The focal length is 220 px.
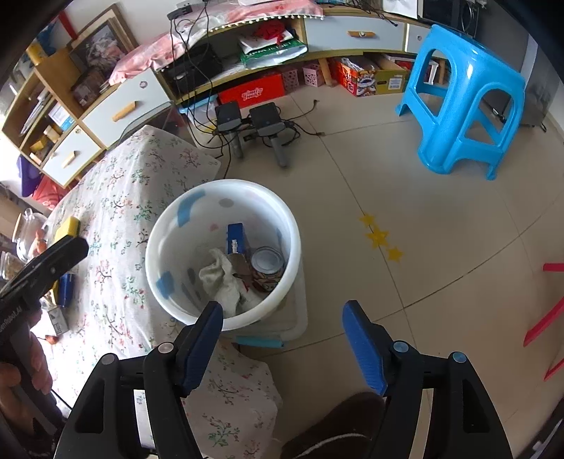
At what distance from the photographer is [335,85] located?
0.79 metres

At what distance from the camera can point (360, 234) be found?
1.756 feet

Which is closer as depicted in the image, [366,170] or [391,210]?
[391,210]

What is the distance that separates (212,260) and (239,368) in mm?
204

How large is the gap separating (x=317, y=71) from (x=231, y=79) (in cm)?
38.7

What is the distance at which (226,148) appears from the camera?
72.1 cm

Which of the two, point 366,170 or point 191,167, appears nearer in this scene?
point 191,167

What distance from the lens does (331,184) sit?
0.60 metres

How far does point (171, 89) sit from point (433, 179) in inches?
38.43

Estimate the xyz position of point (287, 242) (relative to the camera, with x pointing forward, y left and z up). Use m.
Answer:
(0.269, -0.005, 0.008)

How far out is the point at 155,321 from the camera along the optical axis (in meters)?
0.21

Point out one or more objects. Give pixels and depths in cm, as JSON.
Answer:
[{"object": "blue carton", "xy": [235, 238], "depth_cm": 33.5}, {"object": "metal can", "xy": [266, 263], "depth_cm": 33.1}, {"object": "white plastic bin", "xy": [225, 185], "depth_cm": 27.4}]

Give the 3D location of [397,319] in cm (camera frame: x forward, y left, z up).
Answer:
(44.7, -27.2, -16.8)

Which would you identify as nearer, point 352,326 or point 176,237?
point 352,326

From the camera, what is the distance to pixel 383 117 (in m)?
0.67

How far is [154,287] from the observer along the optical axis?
0.21m

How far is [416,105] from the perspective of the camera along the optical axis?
1.682ft

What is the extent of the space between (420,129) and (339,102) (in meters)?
0.35
